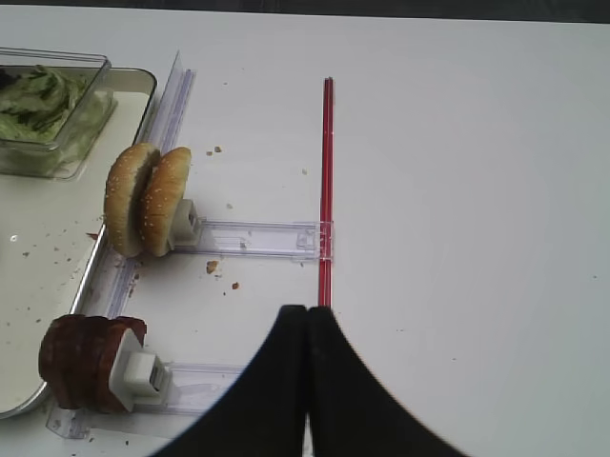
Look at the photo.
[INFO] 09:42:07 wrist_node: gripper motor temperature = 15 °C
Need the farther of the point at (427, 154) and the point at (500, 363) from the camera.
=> Farther: the point at (427, 154)
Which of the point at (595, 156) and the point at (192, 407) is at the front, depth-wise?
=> The point at (192, 407) is in front.
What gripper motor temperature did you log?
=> The logged gripper motor temperature was 15 °C.
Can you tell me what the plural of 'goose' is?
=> Geese
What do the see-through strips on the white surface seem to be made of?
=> They seem to be made of clear plastic.
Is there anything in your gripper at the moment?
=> No, nothing
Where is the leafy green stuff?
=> It is in a grey container at the upper left, by the edge of the tray.
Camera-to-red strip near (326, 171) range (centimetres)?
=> Somewhere near 45 cm.
